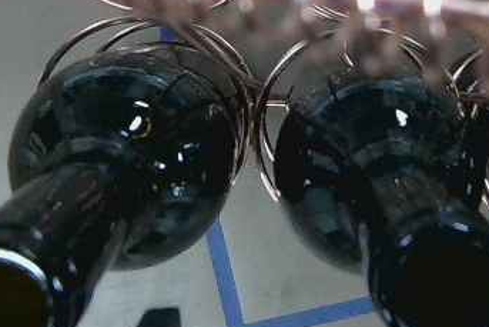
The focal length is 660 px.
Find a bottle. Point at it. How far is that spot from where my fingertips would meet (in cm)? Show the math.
Where the fingertips would meet: at (379, 318), depth ~ 16.0 cm
Bottle: at (129, 142), depth ~ 18.5 cm
Forward = object depth - fingertip depth = 18.5 - 16.0 = 2.5 cm
Right of the fingertips ~ -6.8 cm
Down from the fingertips ~ -4.0 cm
Total distance = sqrt(forward**2 + right**2 + down**2) = sqrt(2.5**2 + (-6.8)**2 + (-4.0)**2) = 8.3 cm
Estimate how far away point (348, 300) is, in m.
0.38
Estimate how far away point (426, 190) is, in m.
0.14
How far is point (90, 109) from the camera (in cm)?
19.4
